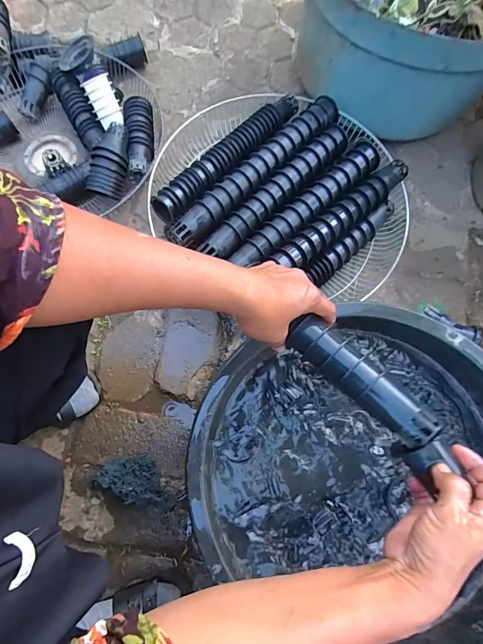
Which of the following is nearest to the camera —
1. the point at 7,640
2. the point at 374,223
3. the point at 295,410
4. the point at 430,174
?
the point at 7,640

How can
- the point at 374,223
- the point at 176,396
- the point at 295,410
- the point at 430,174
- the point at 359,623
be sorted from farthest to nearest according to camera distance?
1. the point at 430,174
2. the point at 374,223
3. the point at 176,396
4. the point at 295,410
5. the point at 359,623

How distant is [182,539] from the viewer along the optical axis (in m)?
0.526

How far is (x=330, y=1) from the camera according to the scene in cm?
58.7

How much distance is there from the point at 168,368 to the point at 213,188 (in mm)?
300

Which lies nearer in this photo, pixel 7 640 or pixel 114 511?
pixel 7 640

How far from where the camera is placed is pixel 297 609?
0.249 meters

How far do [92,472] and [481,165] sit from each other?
898 mm

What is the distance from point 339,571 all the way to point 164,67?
941mm

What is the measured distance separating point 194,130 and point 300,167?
0.278 meters

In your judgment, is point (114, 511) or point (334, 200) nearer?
point (114, 511)

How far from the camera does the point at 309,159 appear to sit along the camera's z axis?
638mm

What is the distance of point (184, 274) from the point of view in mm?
259

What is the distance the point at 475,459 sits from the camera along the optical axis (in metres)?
0.325

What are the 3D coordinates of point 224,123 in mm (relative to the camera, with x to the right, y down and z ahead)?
(-45, -393, 779)

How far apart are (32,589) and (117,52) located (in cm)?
89.3

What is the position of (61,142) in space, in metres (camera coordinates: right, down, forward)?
(-0.362, -0.341, 0.717)

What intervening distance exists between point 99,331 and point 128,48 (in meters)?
0.572

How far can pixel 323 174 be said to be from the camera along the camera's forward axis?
627mm

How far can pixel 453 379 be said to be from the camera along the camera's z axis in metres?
0.505

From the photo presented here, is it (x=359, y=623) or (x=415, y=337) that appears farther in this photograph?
(x=415, y=337)

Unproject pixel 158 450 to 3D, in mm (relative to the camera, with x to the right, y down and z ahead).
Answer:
(-142, 217, 559)

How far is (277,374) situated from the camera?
48.0cm
